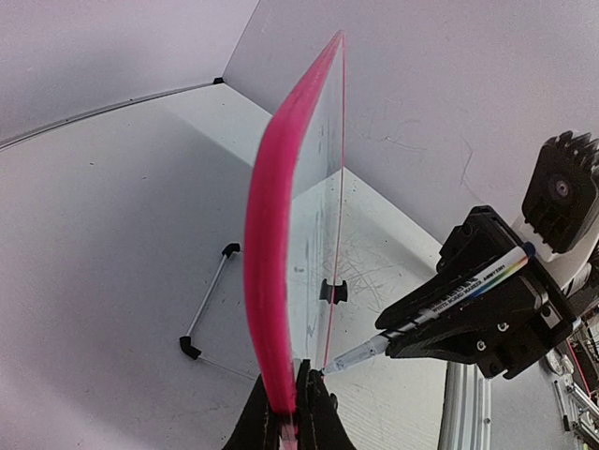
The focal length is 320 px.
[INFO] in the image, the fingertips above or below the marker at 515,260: below
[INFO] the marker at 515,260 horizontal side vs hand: right
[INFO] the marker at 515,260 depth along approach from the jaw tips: 5.2 centimeters
